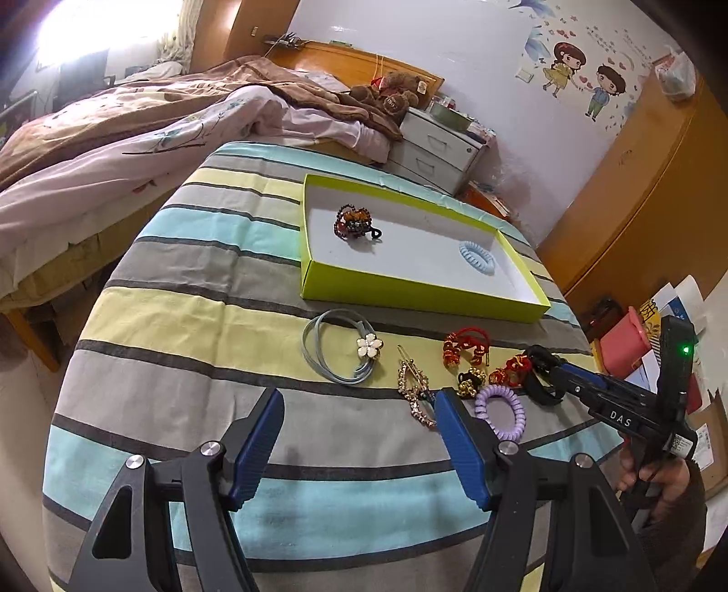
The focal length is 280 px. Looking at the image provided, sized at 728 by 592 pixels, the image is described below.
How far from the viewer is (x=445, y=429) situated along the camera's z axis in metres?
0.10

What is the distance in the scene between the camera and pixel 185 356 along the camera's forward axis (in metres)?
0.13

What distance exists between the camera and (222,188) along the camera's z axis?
0.24 meters

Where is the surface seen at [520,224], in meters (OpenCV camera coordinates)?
(0.998, -0.592, 1.479)

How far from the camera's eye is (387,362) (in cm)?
18.9

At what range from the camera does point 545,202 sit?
132.6cm

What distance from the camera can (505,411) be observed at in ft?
0.65

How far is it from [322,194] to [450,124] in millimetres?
1162

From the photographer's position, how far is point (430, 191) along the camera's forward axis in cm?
42.8

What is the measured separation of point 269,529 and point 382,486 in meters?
0.07

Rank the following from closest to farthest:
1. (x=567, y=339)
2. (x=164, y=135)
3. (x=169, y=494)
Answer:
1. (x=169, y=494)
2. (x=567, y=339)
3. (x=164, y=135)

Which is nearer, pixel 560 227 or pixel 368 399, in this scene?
pixel 368 399

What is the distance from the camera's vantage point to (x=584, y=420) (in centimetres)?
22.8

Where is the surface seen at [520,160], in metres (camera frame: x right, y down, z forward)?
(0.938, -0.932, 1.259)

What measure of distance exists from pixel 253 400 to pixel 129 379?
2.91 inches

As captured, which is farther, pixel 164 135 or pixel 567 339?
pixel 164 135

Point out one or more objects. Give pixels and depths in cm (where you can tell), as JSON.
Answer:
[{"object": "wooden wardrobe", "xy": [637, 191]}, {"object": "gold clip", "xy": [414, 392], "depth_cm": 18.0}, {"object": "white nightstand", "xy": [437, 150], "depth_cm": 111.4}, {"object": "beaded bracelet", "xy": [353, 222]}, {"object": "green box", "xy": [410, 292], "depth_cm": 20.7}, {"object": "white flower", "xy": [369, 347], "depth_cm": 17.9}]

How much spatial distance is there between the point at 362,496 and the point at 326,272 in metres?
0.14
